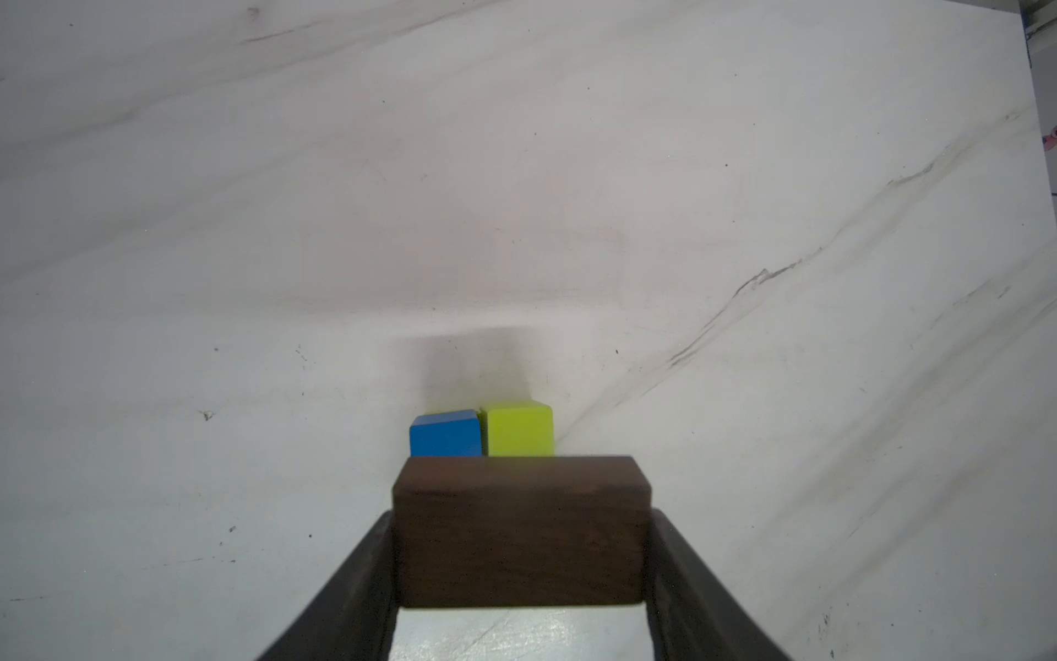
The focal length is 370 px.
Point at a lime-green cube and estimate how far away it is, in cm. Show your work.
Position in the image: (515, 425)
Opposite edges: (482, 430), (553, 428)
Size in pixels = sqrt((553 - 482)^2 + (430 - 428)^2) = 71 px
Real size ≈ 3.2 cm
Distance from the camera = focal length * real size / size in pixels = 370 * 3.2 / 71 = 16.7 cm
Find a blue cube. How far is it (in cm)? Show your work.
Position in the image: (446, 434)
Opposite edges: (410, 436), (481, 432)
Size in pixels = sqrt((481 - 410)^2 + (436 - 432)^2) = 71 px
Real size ≈ 3.0 cm
Distance from the camera = focal length * real size / size in pixels = 370 * 3.0 / 71 = 15.6 cm
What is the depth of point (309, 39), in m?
0.207
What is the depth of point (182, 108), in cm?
19.2
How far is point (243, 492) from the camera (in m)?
0.181
